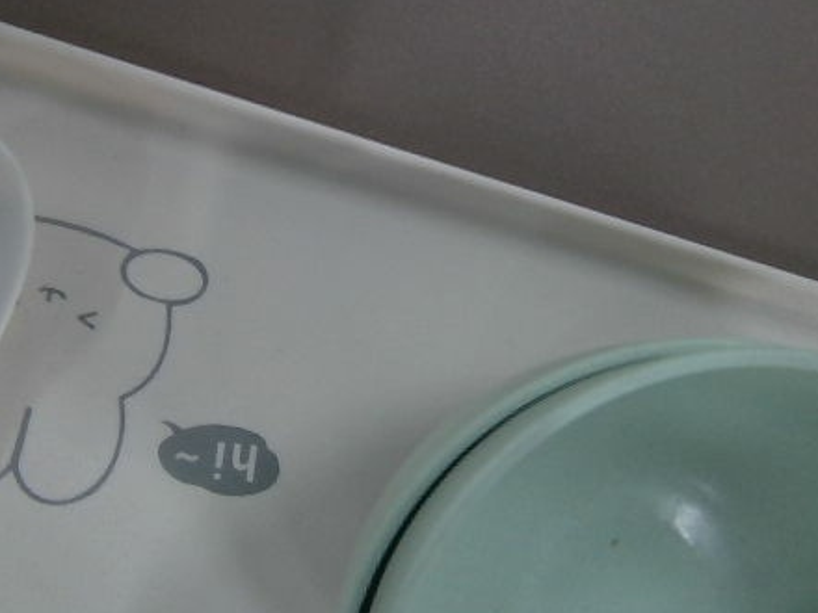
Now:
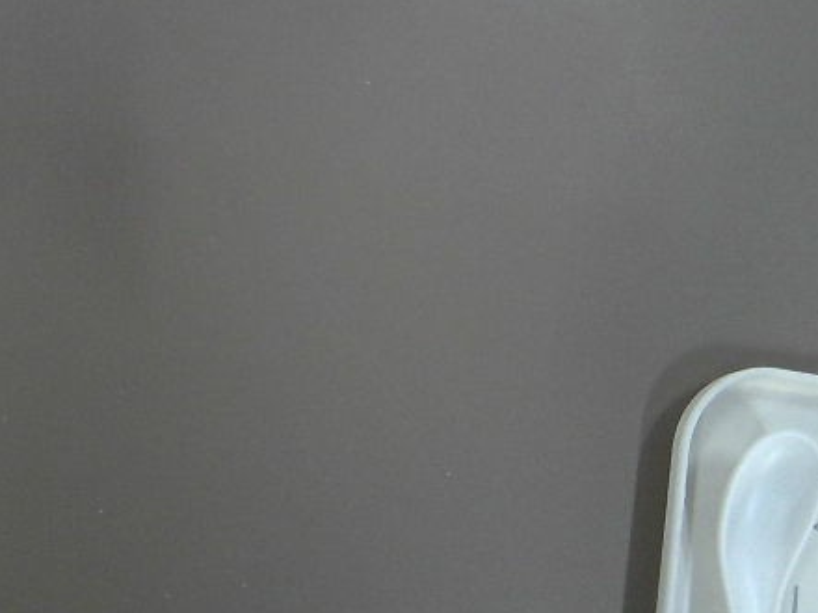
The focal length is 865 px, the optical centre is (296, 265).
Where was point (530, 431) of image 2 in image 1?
out of view
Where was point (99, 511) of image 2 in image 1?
out of view
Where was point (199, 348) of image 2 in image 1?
out of view
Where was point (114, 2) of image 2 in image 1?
out of view
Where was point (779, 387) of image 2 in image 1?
[44, 70]
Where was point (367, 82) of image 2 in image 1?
out of view
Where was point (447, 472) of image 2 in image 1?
out of view
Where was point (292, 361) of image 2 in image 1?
out of view
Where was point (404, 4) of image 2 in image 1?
out of view
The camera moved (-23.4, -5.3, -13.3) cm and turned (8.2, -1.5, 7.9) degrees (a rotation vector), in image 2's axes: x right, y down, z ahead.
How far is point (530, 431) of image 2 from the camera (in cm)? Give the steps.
In image 1: out of view, so can't triangulate
Estimated depth ~ 31.4 cm
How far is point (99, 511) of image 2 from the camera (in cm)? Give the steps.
In image 1: out of view, so can't triangulate
Estimated depth ~ 29.1 cm
